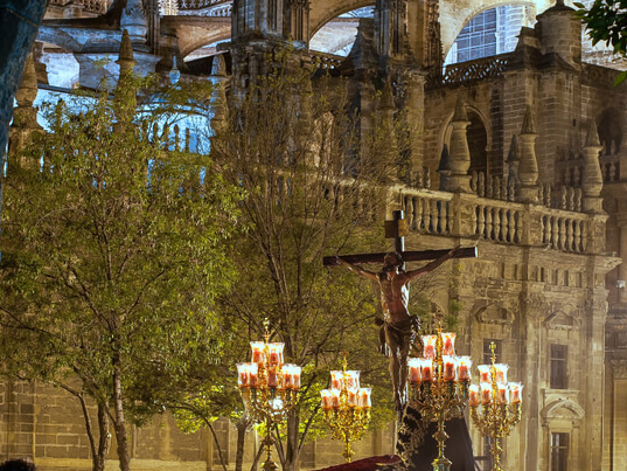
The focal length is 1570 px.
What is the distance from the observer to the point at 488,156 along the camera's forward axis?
4338 centimetres

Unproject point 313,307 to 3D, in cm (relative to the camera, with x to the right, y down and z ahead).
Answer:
(0, 121, 2613)

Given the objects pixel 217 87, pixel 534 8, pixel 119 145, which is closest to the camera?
pixel 119 145

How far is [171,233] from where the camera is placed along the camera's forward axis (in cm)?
2324

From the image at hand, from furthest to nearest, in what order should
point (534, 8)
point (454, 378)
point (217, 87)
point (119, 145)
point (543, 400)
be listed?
1. point (534, 8)
2. point (543, 400)
3. point (217, 87)
4. point (119, 145)
5. point (454, 378)

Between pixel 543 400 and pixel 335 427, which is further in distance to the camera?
pixel 543 400

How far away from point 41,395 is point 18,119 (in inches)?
220

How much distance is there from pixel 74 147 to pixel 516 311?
16.5 m

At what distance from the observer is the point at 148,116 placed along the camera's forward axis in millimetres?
25297

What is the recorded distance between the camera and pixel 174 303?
75.6 ft

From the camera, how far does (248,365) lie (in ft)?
56.7

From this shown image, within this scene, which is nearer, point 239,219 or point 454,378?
point 454,378

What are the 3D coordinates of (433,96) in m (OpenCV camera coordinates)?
(3.36, -3.88, 44.01)

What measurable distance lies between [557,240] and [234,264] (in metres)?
15.0

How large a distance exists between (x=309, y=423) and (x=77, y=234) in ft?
17.0

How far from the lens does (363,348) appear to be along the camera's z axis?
2698cm

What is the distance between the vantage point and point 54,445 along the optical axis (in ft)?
95.8

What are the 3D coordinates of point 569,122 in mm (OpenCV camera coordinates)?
(6869, -3043, 42471)

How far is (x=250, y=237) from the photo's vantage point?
26732 mm

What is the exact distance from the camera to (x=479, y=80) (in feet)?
143

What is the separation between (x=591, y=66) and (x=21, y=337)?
24.6 m

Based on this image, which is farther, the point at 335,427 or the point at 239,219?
the point at 239,219

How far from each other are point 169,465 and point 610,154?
18.1 m
